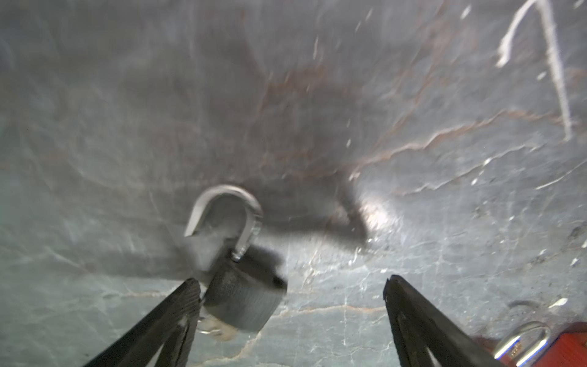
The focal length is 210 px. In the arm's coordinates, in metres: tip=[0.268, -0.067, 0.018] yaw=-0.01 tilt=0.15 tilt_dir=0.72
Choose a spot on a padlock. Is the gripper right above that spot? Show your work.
Padlock: pixel (245, 293)
Spot straight below the gripper: (288, 270)
Offset right in the picture ≈ -0.021 m
Offset up in the picture ≈ -0.001 m
Picture right, in the arm's axes = (cos(yaw), sin(yaw)) = (cos(-0.01), sin(-0.01)) = (1.000, -0.010)
Picture up, in the arm's axes = (-sin(yaw), cos(yaw)) = (0.010, 1.000)
Move = offset right · picture right + offset up · picture up = -0.021 · (1.000, -0.010) + (-0.001) · (0.010, 1.000) = (-0.021, -0.001) m
Goal = tip + move = (0.268, -0.067) + (-0.021, -0.001) = (0.247, -0.068) m
Distance to move = √((-0.021)² + (-0.001)²) = 0.021 m
Lined up (within 0.02 m)? 0.021 ≥ 0.02, so no
